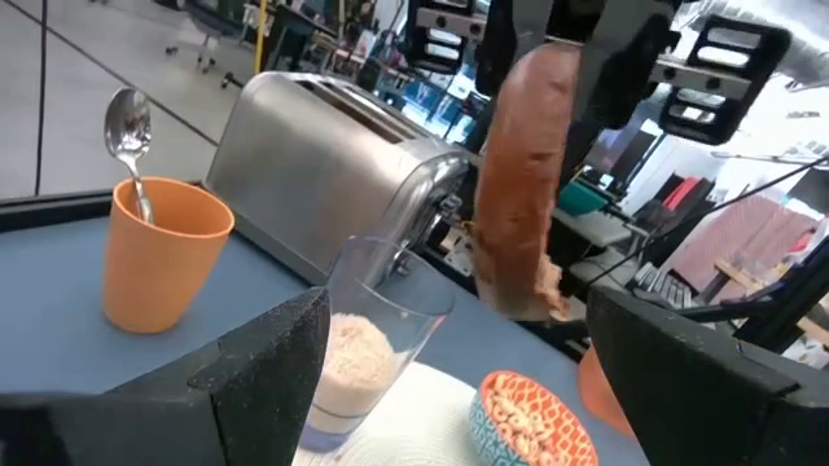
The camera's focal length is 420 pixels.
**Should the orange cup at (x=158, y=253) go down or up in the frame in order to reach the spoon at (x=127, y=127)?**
up

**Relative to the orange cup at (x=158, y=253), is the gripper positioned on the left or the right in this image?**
right

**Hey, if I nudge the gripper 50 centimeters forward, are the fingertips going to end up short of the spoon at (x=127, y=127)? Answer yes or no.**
no

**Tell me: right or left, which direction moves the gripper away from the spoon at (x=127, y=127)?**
right

